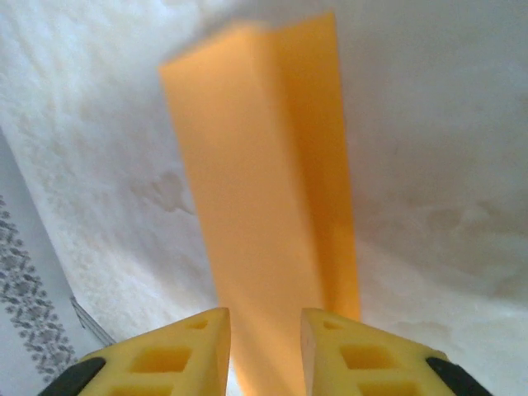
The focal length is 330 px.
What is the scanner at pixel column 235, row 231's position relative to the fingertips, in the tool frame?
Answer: no scanner in view
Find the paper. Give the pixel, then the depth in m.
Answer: column 256, row 190, 0.136 meters
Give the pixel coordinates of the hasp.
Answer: hasp not found
